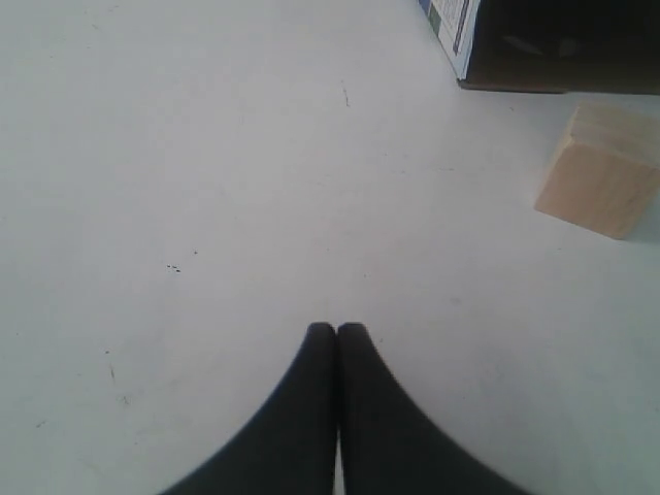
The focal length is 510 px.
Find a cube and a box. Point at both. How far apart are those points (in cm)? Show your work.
Cube: at (603, 170), depth ~ 31.9 cm
Box: at (557, 42), depth ~ 52.3 cm
Offset across the image ~ 16.4 cm
Depth offset = 52.3 - 31.9 = 20.4 cm
Straight-line distance = sqrt(offset across the image**2 + depth offset**2) = sqrt(16.4**2 + 20.4**2) = 26.2 cm
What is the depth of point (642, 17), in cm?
45.4
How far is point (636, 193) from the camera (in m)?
0.318
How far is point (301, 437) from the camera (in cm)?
7.2
